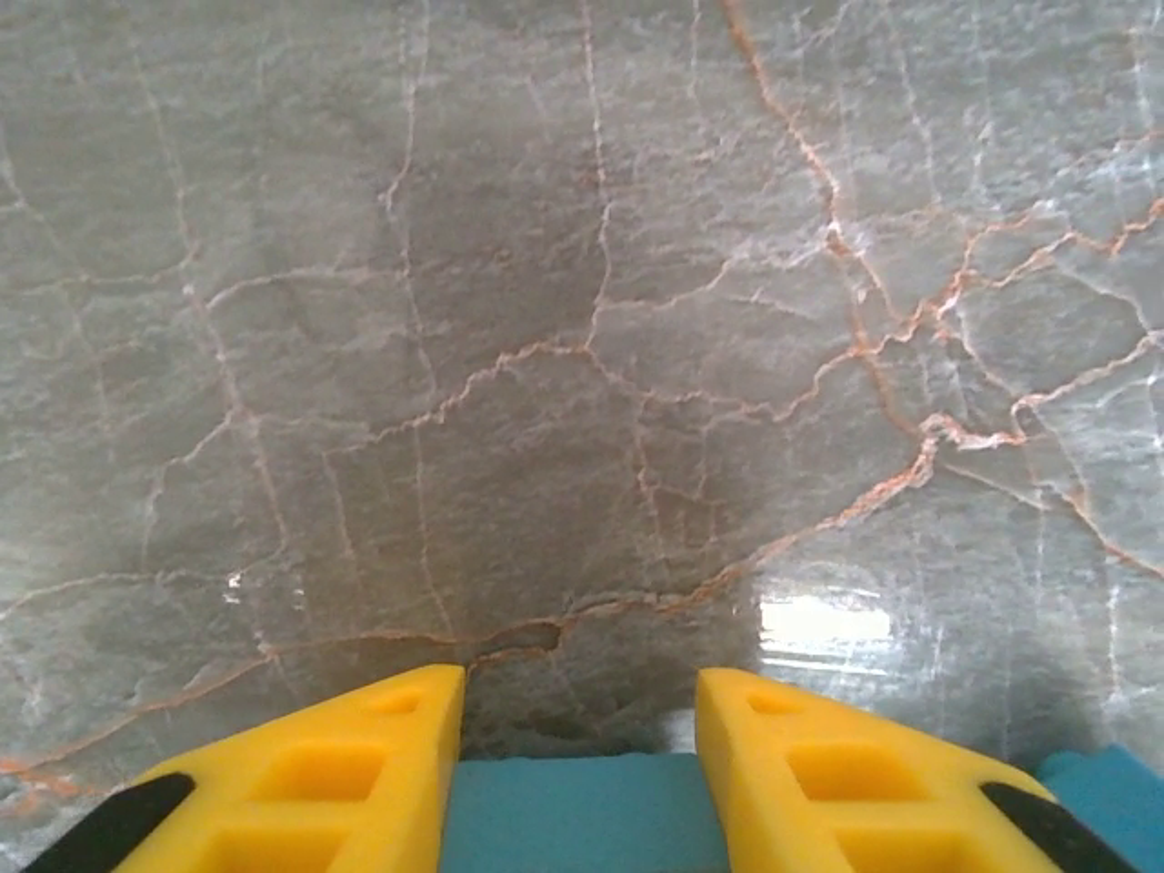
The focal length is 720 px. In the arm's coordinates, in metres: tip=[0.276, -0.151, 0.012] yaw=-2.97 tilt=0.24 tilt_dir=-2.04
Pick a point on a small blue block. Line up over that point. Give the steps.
Small blue block: at (1110, 790)
Going straight down, the gripper lands at: (579, 692)
Offset right in the picture: about 0.070 m
Offset up in the picture: about -0.015 m
Picture right, in the arm's axes = (cos(yaw), sin(yaw)) = (cos(-2.97), sin(-2.97)) = (-0.985, -0.171)
Picture up, in the arm's axes = (-sin(yaw), cos(yaw)) = (0.171, -0.985)
Move = offset right * picture right + offset up * picture up = 0.070 * (-0.985, -0.171) + (-0.015) * (0.171, -0.985) = (-0.072, 0.003) m
Goal = tip + move = (0.276, -0.151) + (-0.072, 0.003) = (0.204, -0.148) m
Distance to move = sqrt((-0.072)^2 + 0.003^2) = 0.072 m
Lined up already (within 0.02 m)? 0.072 >= 0.02, so no
